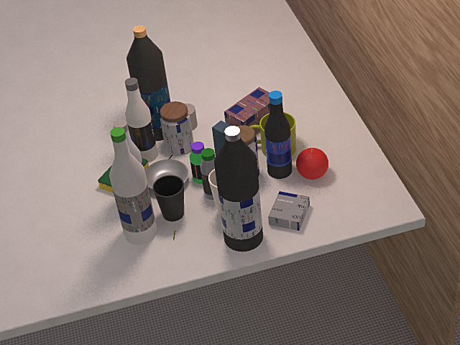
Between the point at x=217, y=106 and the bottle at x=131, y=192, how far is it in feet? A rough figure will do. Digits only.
2
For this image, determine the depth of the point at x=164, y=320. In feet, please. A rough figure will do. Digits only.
8
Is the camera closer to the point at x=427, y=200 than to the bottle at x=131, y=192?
Nope
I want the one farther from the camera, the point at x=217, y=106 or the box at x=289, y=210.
point at x=217, y=106
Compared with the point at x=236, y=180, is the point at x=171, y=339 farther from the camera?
Yep
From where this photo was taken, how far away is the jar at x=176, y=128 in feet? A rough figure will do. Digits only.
7
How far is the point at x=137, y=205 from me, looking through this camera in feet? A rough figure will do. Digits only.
6
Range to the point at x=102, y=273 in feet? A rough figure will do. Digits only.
6
